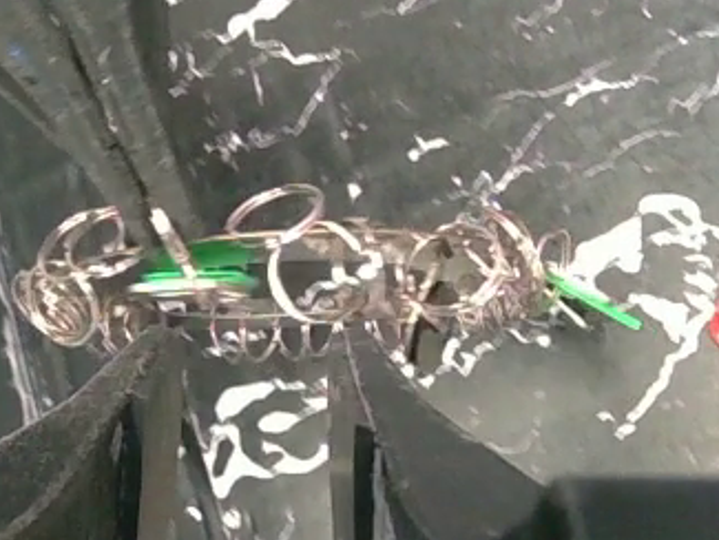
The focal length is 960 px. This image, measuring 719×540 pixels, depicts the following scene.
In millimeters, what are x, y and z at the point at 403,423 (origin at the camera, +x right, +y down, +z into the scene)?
(4, 16, 100)

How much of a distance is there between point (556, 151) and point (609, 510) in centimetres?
35.6

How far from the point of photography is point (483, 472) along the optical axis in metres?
0.087

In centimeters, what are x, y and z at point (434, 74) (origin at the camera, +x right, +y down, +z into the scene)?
(3.1, -8.2, 40.0)

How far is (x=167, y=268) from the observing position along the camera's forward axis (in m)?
0.201

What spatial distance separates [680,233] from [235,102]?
7.65 inches

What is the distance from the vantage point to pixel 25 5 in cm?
16.5

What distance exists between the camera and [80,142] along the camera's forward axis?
179 mm

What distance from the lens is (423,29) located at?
0.405m

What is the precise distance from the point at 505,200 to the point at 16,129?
24.0 cm

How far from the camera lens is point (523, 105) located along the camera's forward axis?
0.387 meters

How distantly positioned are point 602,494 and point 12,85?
20.0 cm

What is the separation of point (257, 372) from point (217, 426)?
0.028 metres

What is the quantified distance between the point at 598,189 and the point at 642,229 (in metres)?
0.023

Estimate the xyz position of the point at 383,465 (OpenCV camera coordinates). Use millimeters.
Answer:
(2, 18, 90)

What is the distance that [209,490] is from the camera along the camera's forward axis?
0.395 metres

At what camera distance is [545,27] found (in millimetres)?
390

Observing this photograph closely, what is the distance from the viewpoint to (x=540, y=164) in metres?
0.380
